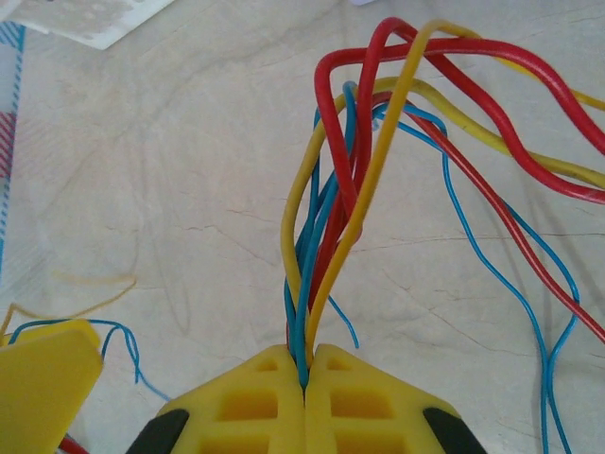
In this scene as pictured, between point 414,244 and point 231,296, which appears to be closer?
point 414,244

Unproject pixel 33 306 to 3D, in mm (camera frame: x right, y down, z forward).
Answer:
(-299, 89, 416)

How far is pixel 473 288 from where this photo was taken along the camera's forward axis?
6.73 inches

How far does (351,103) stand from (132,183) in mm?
282

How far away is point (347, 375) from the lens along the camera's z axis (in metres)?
0.075

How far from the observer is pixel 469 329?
0.562 feet

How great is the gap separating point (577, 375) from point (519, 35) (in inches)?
5.79

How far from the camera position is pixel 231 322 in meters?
0.252

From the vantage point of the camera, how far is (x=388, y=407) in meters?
0.066

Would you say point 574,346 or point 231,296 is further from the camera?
point 231,296

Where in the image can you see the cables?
(331,218)

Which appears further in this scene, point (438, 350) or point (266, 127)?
point (266, 127)

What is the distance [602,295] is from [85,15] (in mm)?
377

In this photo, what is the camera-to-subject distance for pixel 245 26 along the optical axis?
25.3 cm

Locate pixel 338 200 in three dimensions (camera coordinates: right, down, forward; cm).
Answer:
(0.9, -0.6, 8.0)

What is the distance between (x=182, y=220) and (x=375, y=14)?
7.44 inches

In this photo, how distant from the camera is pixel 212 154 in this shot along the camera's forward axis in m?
0.267

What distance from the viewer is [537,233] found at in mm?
158
